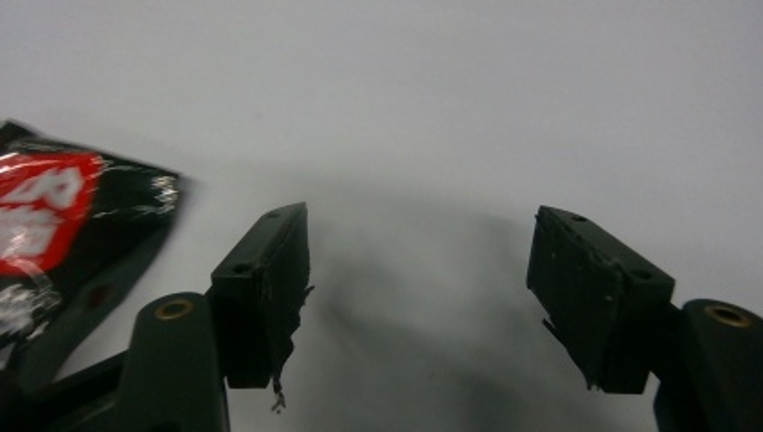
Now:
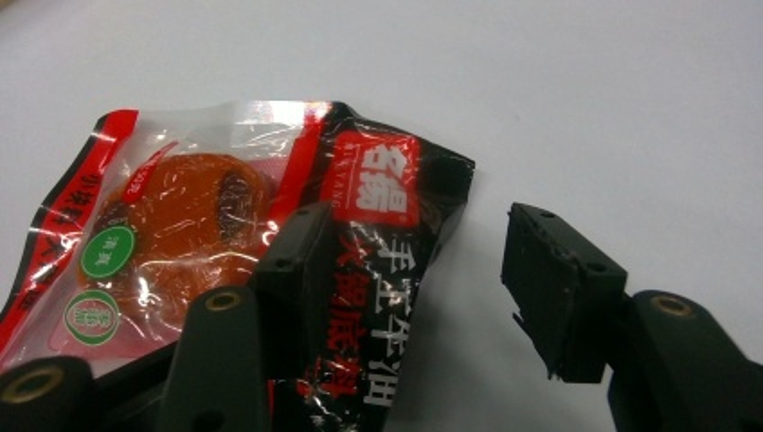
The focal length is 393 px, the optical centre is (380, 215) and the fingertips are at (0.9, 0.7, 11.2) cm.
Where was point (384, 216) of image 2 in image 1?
[7, 262]
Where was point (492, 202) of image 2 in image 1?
[207, 219]
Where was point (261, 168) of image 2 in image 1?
out of view
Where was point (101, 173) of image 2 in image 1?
out of view
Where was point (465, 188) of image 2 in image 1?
[166, 208]
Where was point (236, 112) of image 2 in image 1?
out of view
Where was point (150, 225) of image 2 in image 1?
out of view
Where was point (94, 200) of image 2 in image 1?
out of view
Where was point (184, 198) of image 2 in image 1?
out of view
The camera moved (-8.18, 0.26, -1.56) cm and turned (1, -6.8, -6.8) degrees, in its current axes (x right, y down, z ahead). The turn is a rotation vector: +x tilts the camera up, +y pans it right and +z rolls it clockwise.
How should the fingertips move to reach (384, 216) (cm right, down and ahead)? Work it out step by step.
Same point in image 1: (7, 262)
Lens distortion: small
Without the rotation = (7, 262) rotated by (-1, 6.8, 6.8) degrees = (84, 226)
Disparity in x = 84 - 384 = -300 px
Pixels from centre = 84 - 380 = -296 px
Depth = (focal length × move right - pixels from centre × move ahead) / disparity = (393 × (-8.18) - (-296) × (-1.56)) / (-300) = (-3214.74 - 461.76) / (-300) = -3676.5 / (-300) = 12.3 cm
Right of the camera = (x - centre x) × depth / focal length = (384 - 380) × 12.3 / 393 = 0.1 cm
Down from the camera = (y - centre y) × depth / focal length = (216 - 215) × 12.3 / 393 = 0.0 cm
Offset = (right, down, depth) - fingertips = (0.1, 0.0, 12.3) - (0.9, 0.7, 11.2) = (-0.8, -0.7, 1.1) cm
Between the fingers? maybe
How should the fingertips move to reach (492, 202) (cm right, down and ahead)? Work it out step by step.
Same point in image 1: (207, 219)
Lens distortion: small
Without the rotation = (207, 219) rotated by (-1, 6.8, 6.8) degrees = (260, 209)
Disparity in x = 260 - 492 = -232 px
Pixels from centre = 260 - 380 = -120 px
Depth = (focal length × move right - pixels from centre × move ahead) / disparity = (393 × (-8.18) - (-120) × (-1.56)) / (-232) = (-3214.74 - 187.2) / (-232) = -3401.94 / (-232) = 14.7 cm
Right of the camera = (x - centre x) × depth / focal length = (492 - 380) × 14.7 / 393 = 4.2 cm
Down from the camera = (y - centre y) × depth / focal length = (202 - 215) × 14.7 / 393 = -0.5 cm
Offset = (right, down, depth) - fingertips = (4.2, -0.5, 14.7) - (0.9, 0.7, 11.2) = (3.3, -1.2, 3.5) cm
Between the fingers? no
